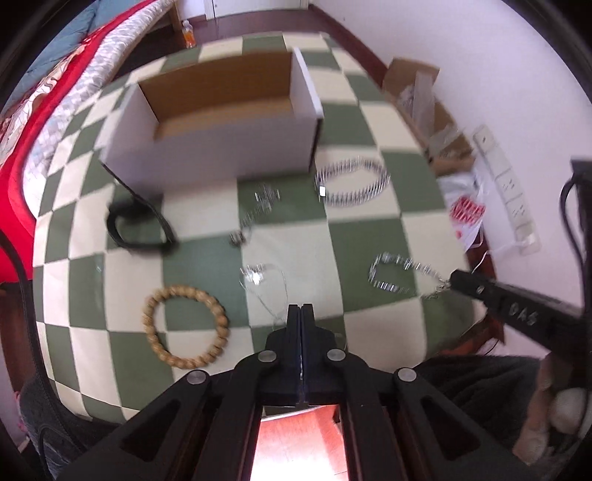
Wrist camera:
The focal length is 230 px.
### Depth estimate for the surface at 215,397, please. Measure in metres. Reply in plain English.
Close to 0.062 meters.

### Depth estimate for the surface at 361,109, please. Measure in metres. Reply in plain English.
Close to 0.239 meters.

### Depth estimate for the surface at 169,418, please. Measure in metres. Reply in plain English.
Close to 0.048 meters.

